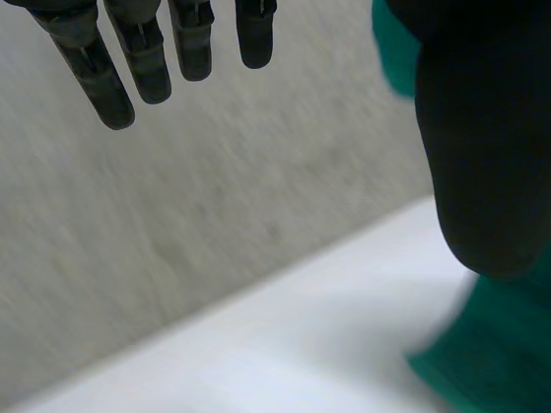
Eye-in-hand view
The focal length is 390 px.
Input: camera to the spot at column 289, row 86 distance pls
Report lengths in mm.
Output: 708 millimeters
Input: Tell me how far into the scene the spot at column 422, row 342 sits, measured from the camera. Report lengths in mm.
Output: 328 millimeters
Input: What's the z-distance of the spot at column 94, row 286 from the camera (mm)?
Output: 507 millimeters
